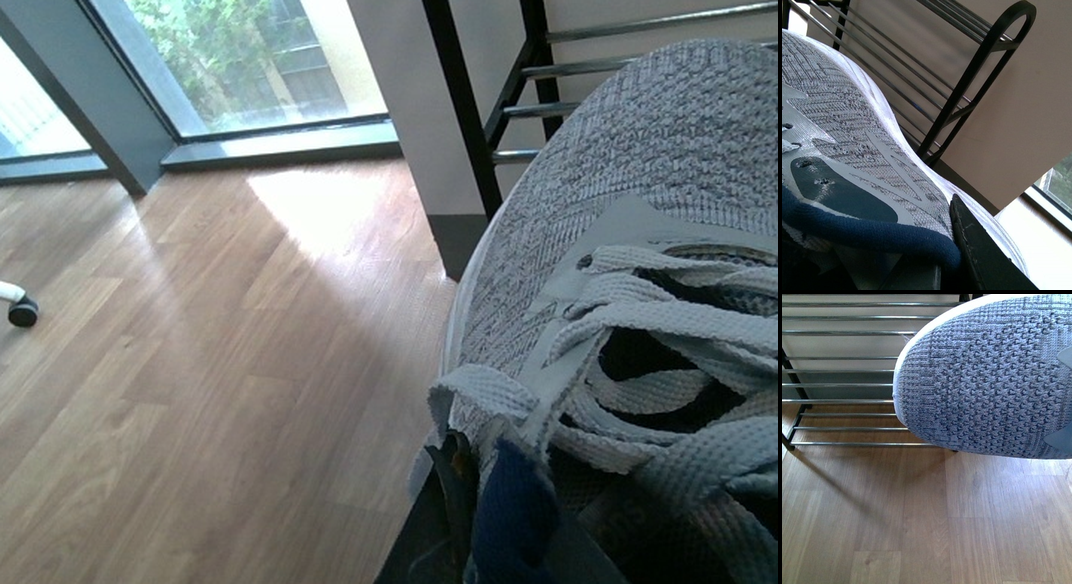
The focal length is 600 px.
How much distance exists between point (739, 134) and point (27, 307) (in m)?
1.473

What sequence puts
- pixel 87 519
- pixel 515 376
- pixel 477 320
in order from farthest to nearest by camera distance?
1. pixel 87 519
2. pixel 477 320
3. pixel 515 376

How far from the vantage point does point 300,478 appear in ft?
2.546

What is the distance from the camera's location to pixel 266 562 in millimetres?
709

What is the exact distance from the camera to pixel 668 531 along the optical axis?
0.078m

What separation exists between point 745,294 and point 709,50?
0.082 meters

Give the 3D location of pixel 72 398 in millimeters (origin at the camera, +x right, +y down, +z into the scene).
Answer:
(-568, 192, 1083)

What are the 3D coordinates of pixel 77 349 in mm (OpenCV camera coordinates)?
(-611, 114, 1193)

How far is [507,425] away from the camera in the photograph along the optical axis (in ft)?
0.250

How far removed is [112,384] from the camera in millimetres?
1074

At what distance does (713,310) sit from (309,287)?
1.005m

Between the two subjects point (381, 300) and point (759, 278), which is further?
point (381, 300)

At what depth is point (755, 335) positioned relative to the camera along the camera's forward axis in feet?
0.273

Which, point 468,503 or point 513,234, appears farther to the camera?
point 513,234

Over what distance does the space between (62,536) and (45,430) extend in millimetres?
253

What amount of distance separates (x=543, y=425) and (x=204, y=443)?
888mm

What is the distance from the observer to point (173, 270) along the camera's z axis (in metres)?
1.290

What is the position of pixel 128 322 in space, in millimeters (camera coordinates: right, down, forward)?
(-515, 62, 1202)

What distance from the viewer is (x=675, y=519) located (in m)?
0.076

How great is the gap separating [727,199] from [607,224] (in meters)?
0.026

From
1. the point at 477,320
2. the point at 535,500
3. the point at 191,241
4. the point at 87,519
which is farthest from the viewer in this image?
the point at 191,241

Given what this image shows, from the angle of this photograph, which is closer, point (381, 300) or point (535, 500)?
point (535, 500)

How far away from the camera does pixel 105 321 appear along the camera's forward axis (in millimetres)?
1239
